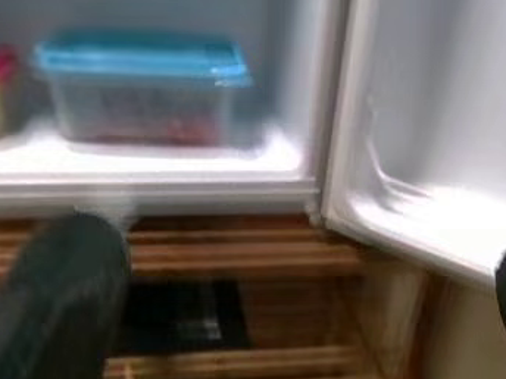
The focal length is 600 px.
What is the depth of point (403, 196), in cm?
41.8
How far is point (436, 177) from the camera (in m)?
0.426
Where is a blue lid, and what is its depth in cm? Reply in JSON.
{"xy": [103, 52], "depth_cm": 53.6}
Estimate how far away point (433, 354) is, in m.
0.602
